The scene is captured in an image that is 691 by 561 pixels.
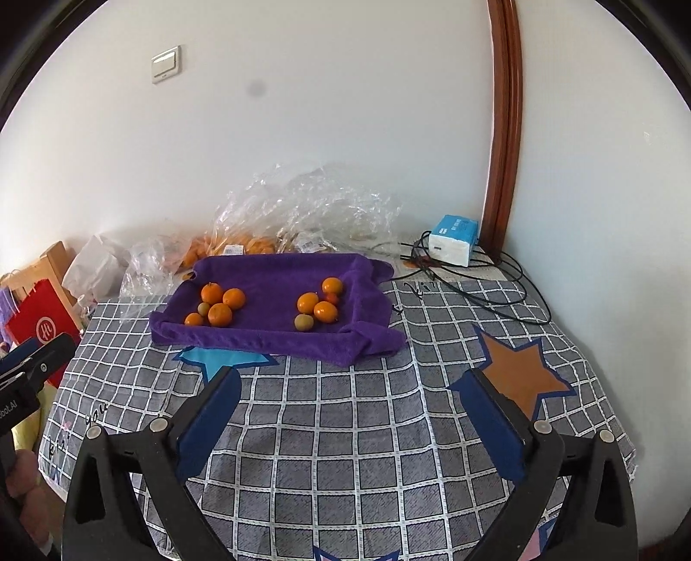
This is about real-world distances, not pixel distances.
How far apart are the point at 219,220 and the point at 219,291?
22.1 cm

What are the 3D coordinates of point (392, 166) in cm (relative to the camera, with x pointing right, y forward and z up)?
(9.6, 55.6, 29.4)

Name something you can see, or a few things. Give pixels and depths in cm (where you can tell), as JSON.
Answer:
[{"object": "crinkly plastic bags", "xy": [302, 207], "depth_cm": 55.9}, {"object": "cables", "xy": [475, 281]}]

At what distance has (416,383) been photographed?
0.295 metres

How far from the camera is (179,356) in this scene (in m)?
0.340

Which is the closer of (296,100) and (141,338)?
(141,338)

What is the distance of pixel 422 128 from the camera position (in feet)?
1.655

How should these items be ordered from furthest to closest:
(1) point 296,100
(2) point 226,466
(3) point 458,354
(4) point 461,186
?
(4) point 461,186
(1) point 296,100
(3) point 458,354
(2) point 226,466

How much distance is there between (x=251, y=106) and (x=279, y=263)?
0.370 meters

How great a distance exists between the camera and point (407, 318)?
0.394 metres

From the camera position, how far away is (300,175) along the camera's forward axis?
55.1cm

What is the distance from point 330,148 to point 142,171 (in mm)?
512

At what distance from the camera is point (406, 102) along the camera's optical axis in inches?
18.44

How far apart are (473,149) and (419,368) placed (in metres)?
0.540

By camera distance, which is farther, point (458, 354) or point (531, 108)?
point (531, 108)

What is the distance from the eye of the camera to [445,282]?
0.474 metres

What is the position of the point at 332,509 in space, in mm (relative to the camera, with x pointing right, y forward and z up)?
(-17, 194, -208)

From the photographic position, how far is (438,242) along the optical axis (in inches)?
20.21
